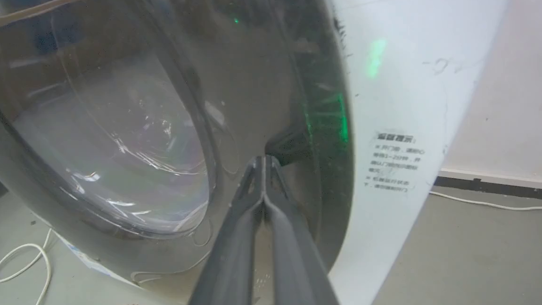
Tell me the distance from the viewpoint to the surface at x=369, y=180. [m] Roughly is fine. about 0.17 meters
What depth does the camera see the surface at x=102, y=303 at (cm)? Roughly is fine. about 51 centimeters
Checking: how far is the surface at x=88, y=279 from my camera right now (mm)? about 553 millimeters
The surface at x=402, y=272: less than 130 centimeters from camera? yes
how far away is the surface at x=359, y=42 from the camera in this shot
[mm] about 125 millimeters
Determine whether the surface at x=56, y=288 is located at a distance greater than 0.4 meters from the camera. yes
